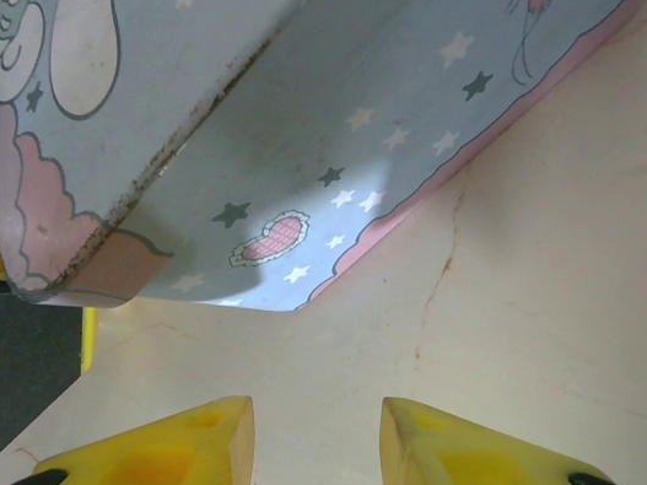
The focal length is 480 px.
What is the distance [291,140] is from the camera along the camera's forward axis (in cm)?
7.7

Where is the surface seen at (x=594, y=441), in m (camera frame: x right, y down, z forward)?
(0.055, 0.040, 0.097)

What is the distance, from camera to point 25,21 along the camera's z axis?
0.096 meters

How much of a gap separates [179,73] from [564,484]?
0.075m

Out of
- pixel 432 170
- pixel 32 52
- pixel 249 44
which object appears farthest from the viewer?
pixel 432 170

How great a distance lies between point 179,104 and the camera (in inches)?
2.61

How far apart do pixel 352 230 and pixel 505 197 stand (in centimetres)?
3.7

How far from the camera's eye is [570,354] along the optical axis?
102 millimetres

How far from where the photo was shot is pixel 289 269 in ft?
0.371

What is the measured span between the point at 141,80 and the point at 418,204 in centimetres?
7.6

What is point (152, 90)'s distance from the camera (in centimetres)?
7.0

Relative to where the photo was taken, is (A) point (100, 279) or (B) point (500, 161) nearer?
(A) point (100, 279)

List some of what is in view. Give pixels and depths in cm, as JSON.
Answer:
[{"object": "tin", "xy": [325, 101], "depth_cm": 7.4}]

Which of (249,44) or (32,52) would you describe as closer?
(249,44)

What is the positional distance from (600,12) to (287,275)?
85mm

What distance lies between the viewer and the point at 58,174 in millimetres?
79

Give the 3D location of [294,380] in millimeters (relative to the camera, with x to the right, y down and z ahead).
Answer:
(-8, 39, 136)

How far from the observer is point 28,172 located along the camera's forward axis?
0.084 m
